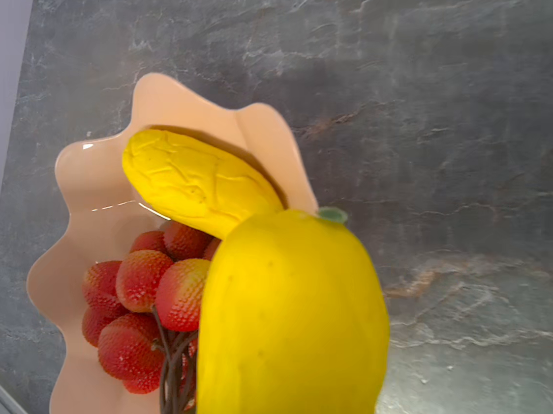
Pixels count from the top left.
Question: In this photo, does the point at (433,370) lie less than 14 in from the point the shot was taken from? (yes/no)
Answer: Yes.

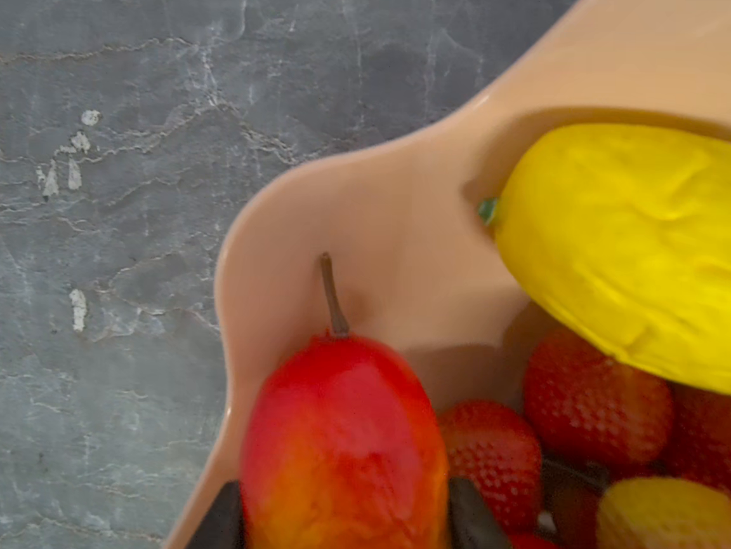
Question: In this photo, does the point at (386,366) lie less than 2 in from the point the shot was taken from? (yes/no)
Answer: No.

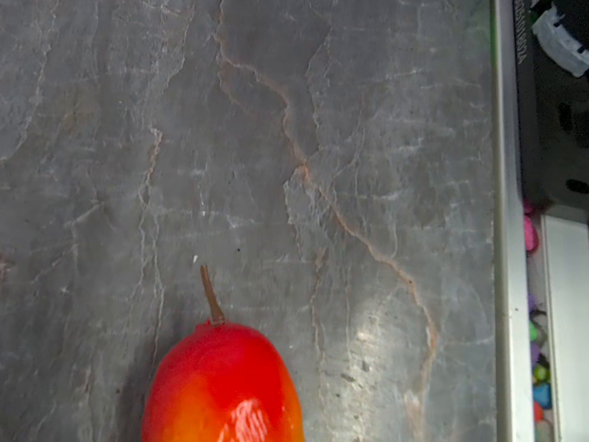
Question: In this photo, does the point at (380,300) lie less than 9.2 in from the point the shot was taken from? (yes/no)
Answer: Yes.

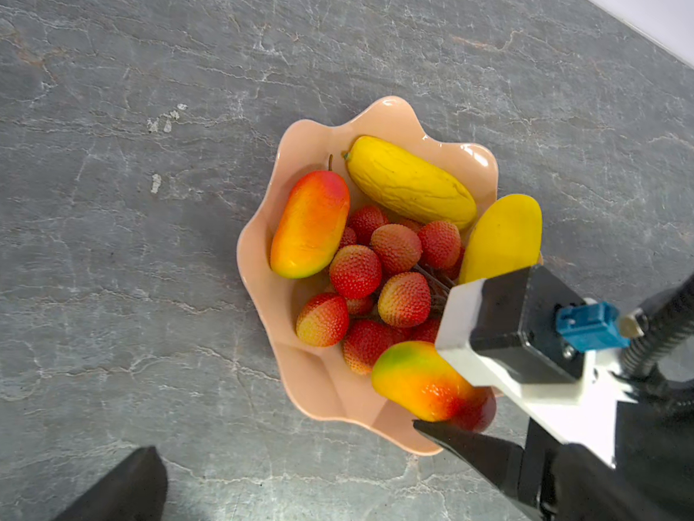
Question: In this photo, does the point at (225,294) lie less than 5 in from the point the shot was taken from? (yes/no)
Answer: No.

